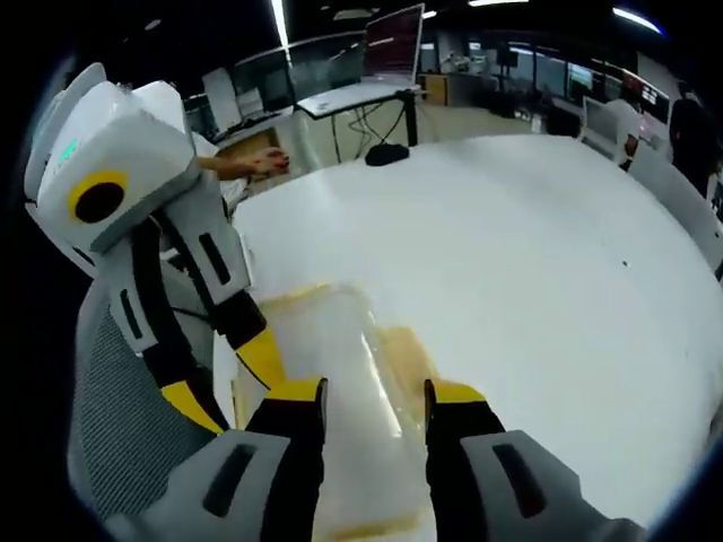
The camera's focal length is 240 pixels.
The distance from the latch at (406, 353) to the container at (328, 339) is 79 mm.
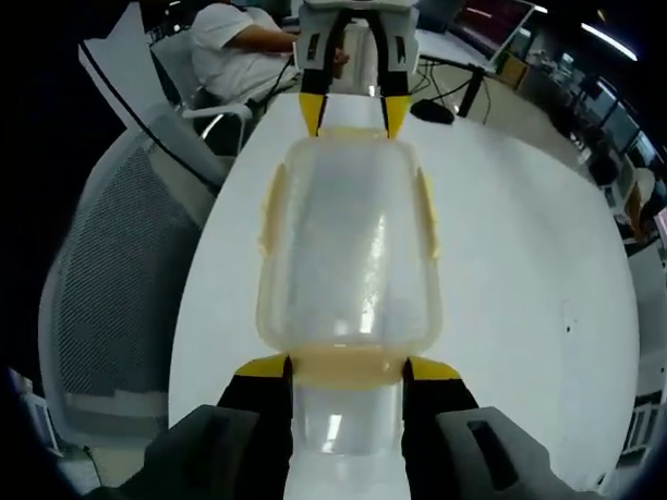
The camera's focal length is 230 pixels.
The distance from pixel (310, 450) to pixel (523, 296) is 341 mm.
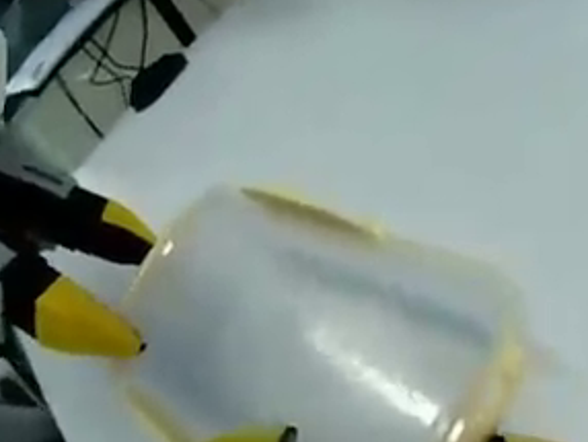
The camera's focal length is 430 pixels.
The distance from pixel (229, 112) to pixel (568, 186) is 321 mm.
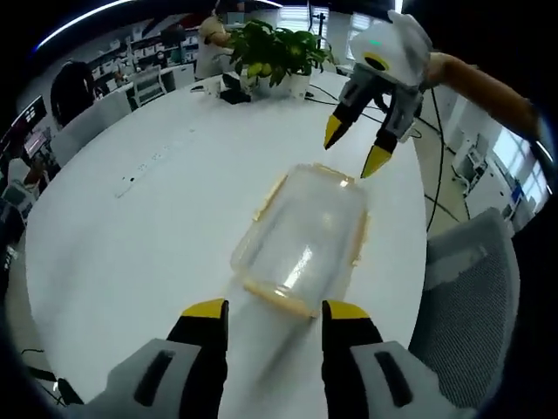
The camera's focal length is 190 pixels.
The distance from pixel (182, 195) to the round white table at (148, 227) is 83 mm.
